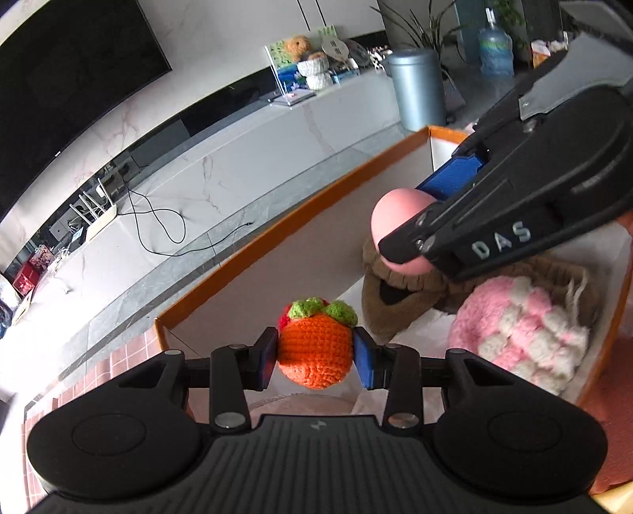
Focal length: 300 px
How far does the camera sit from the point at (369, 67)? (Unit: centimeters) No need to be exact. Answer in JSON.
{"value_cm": 127}
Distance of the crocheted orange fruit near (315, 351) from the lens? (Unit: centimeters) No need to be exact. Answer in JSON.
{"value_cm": 13}
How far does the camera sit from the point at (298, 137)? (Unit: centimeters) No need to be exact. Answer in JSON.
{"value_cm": 122}
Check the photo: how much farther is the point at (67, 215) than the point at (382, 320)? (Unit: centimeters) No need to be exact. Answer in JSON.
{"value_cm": 81}
